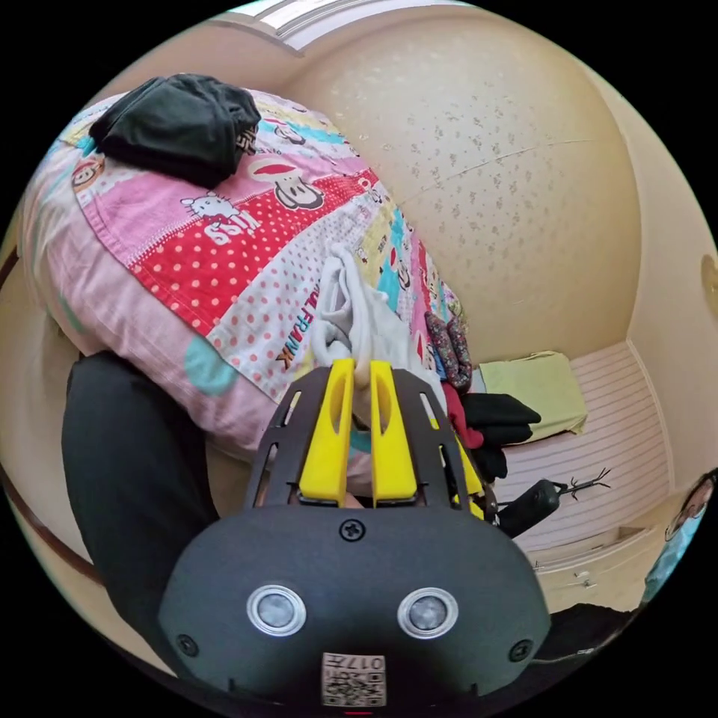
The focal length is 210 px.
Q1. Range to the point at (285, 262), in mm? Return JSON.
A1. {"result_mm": 256}

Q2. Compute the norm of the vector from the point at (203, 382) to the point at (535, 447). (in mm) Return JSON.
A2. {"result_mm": 2464}

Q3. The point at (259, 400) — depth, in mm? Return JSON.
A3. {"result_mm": 208}

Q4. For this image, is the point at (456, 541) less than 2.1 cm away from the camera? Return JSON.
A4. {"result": false}

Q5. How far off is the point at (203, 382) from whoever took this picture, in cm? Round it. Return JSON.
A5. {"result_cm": 17}

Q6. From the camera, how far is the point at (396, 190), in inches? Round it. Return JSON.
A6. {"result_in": 42}

